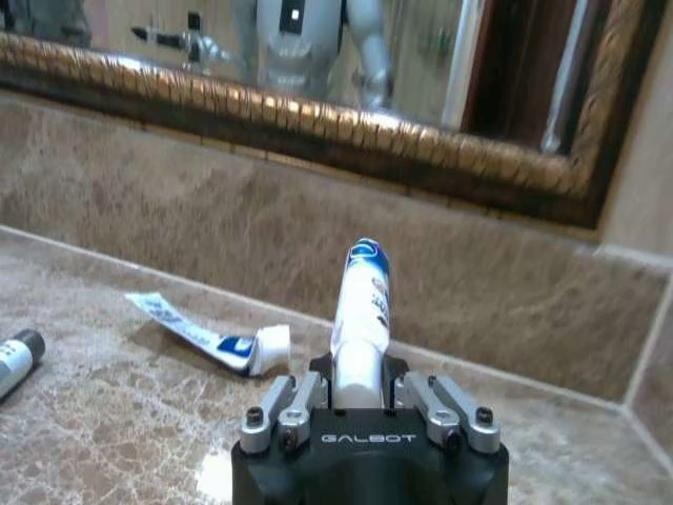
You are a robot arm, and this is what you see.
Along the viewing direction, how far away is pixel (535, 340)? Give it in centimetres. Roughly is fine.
36 cm
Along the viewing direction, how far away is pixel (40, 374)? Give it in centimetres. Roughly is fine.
26 cm
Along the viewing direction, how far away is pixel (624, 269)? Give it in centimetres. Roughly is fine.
33 cm
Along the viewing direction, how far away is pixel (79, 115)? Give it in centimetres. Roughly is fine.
39 cm
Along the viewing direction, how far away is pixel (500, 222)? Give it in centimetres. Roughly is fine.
34 cm
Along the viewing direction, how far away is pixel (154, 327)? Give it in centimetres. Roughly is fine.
33 cm
